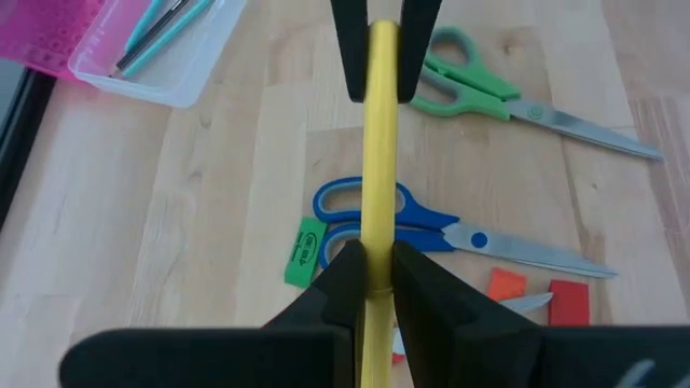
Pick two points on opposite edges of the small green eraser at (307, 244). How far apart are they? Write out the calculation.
Actual size ~ 4.9 cm
Edge pixels: (295, 285), (316, 219)
Apparent size = sqrt((316 - 295)**2 + (285 - 219)**2) = 69 px
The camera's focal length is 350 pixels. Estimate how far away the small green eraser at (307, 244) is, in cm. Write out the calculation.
Distance = focal length * actual size / apparent size = 350 * 4.9 / 69 = 24.9 cm
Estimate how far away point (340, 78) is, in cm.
30.0
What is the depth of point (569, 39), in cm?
26.5
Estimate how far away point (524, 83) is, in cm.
26.1
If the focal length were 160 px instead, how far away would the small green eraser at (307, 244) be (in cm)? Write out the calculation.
Distance = focal length * actual size / apparent size = 160 * 4.9 / 69 = 11.4 cm
